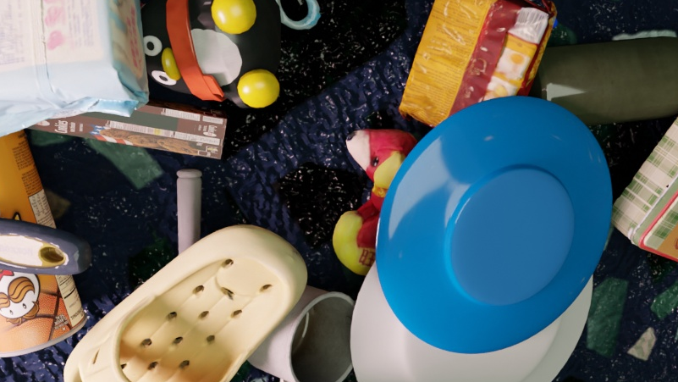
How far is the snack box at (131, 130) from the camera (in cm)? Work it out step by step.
Opposite edges: (30, 128), (221, 157)
Physical size ≈ 14.9 cm
Size in the image = √((221 - 30)² + (157 - 128)²) = 193 px
Focal length ≈ 780 px
Depth = focal length · physical size / size in the image = 780 · 14.9 / 193 = 60.2 cm
